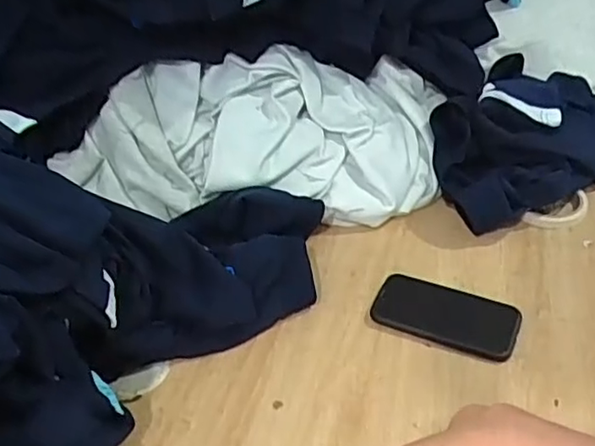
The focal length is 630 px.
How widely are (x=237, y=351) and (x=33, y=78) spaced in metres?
0.420

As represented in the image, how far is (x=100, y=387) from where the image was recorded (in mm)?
565

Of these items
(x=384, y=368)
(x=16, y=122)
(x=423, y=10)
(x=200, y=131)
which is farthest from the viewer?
(x=423, y=10)

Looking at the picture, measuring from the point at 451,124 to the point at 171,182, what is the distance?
392 millimetres

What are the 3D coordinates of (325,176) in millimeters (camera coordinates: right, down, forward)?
(37, -60, 817)

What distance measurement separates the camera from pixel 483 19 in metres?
0.957

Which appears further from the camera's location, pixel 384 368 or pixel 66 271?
pixel 384 368

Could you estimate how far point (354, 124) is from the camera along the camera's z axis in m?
0.845

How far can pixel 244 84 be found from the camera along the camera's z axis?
0.845 metres

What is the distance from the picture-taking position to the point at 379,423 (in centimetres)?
59.9

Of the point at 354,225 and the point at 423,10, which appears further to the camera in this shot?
the point at 423,10

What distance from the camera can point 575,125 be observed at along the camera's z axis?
84.4 centimetres

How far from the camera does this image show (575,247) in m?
0.773

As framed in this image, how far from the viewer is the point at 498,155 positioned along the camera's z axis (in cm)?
83.7

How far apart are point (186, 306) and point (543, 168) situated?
0.488 metres

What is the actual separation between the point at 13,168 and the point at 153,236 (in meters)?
0.170

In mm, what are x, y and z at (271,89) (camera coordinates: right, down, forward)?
(-34, -178, 835)

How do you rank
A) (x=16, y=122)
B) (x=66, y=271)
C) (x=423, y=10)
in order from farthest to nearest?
1. (x=423, y=10)
2. (x=16, y=122)
3. (x=66, y=271)

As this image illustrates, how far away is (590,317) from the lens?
686 mm

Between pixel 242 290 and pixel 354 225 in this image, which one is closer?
pixel 242 290

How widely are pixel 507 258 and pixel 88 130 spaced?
55.5 centimetres

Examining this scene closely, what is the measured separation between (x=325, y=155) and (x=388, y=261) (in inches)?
6.42

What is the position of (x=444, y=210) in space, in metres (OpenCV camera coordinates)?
(0.197, -0.016, 0.837)
